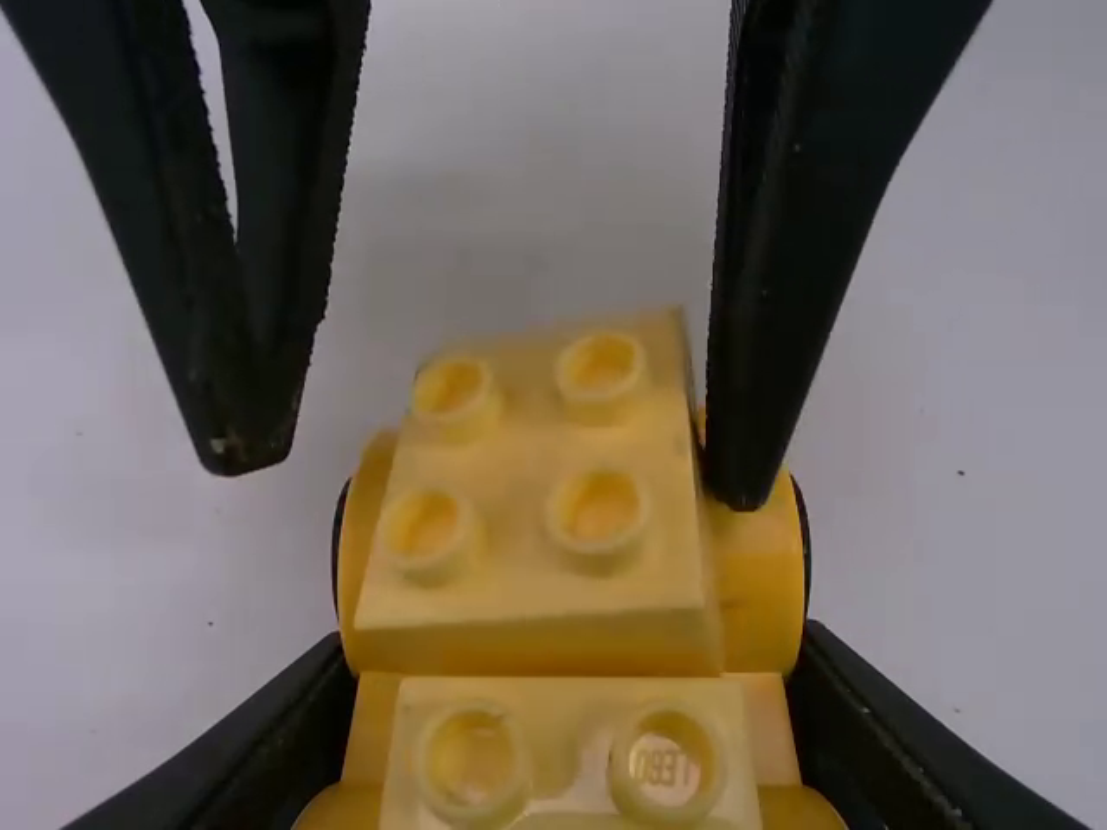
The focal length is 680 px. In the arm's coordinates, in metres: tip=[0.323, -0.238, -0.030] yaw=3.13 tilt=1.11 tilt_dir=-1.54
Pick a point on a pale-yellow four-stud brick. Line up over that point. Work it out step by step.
Pale-yellow four-stud brick: at (545, 580)
Going straight down, the gripper lands at: (571, 666)
Gap right in the picture ~ 0.001 m
Gap up in the picture ~ -0.004 m
Picture right, in the arm's axes = (cos(yaw), sin(yaw)) = (cos(3.13), sin(3.13)) = (-1.000, 0.012)
Picture up, in the arm's axes = (-sin(yaw), cos(yaw)) = (-0.012, -1.000)
Move = gap right * picture right + gap up * picture up = 0.001 * (-1.000, 0.012) + (-0.004) * (-0.012, -1.000) = (-0.001, 0.004) m
Goal = tip + move = (0.323, -0.238) + (-0.001, 0.004) = (0.322, -0.234) m
Length of the move = sqrt((-0.001)**2 + 0.004**2) = 0.004 m
Already lined up (within 0.02 m)? 0.004 < 0.02, so yes
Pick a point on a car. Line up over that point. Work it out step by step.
Car: at (412, 746)
Going straight down, the gripper lands at: (571, 666)
Gap right in the picture ~ -0.012 m
Gap up in the picture ~ -0.016 m
Picture right, in the arm's axes = (cos(yaw), sin(yaw)) = (cos(3.13), sin(3.13)) = (-1.000, 0.012)
Picture up, in the arm's axes = (-sin(yaw), cos(yaw)) = (-0.012, -1.000)
Move = gap right * picture right + gap up * picture up = -0.012 * (-1.000, 0.012) + (-0.016) * (-0.012, -1.000) = (0.012, 0.016) m
Goal = tip + move = (0.323, -0.238) + (0.012, 0.016) = (0.335, -0.222) m
Length of the move = sqrt(0.012**2 + 0.016**2) = 0.02000 m
Already lined up (within 0.02 m)? 0.02000 >= 0.02, so no
